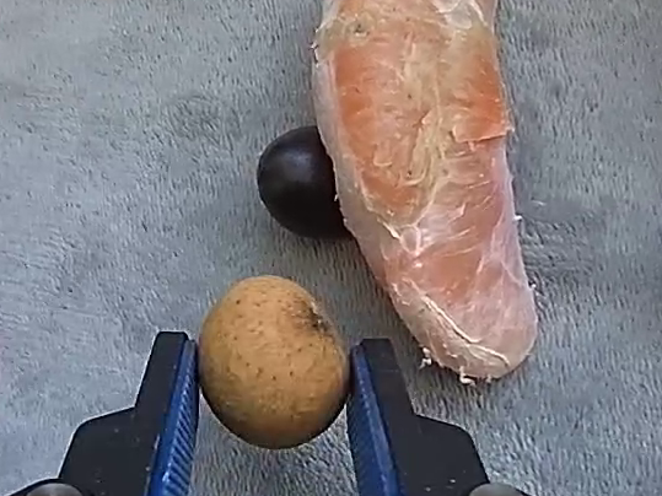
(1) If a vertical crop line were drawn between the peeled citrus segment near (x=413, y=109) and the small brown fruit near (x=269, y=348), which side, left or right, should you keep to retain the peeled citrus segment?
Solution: right
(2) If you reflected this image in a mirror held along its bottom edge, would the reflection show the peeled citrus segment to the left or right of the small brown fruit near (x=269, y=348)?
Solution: right
